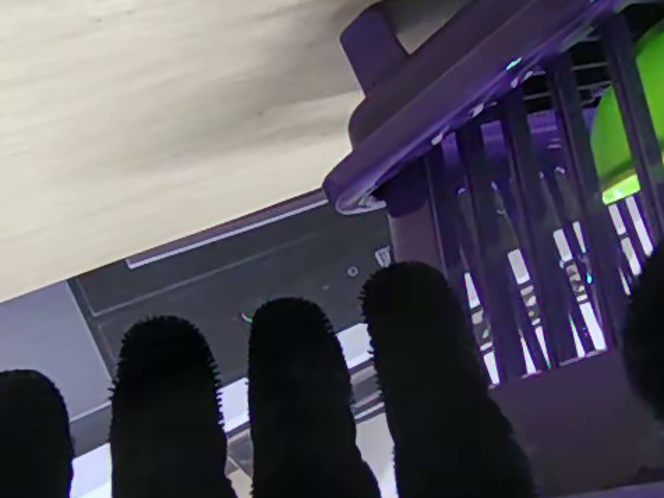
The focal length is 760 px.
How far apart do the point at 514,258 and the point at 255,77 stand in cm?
13.9

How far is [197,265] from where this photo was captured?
1.828ft

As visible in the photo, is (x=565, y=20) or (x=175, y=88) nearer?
(x=565, y=20)

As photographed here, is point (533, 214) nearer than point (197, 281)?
Yes

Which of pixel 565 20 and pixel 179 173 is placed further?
pixel 179 173

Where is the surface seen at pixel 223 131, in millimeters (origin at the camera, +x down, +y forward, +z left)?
(-55, 370, 52)

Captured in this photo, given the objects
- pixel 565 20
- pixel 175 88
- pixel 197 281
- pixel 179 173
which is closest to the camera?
pixel 565 20

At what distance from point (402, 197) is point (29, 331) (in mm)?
315

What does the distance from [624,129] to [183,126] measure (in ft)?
0.605

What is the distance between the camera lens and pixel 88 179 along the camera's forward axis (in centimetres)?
34.6

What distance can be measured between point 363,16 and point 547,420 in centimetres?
17.7

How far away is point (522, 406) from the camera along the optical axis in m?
0.229

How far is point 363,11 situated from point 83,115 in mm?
117

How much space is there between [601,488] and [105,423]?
390 mm

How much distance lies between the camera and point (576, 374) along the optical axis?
216 millimetres

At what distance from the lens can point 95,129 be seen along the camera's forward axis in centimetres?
30.2

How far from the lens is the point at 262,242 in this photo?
0.588 m

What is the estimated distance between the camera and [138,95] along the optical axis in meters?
0.291

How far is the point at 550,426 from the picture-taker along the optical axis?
0.716 feet

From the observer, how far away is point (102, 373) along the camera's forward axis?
1.675 feet

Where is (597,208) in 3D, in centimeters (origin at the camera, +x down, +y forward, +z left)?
(-1.1, 23.2, -7.9)

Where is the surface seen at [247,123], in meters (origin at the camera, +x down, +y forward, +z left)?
(-0.059, 0.371, 0.041)

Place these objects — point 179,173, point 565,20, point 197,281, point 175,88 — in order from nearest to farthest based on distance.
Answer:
point 565,20
point 175,88
point 179,173
point 197,281
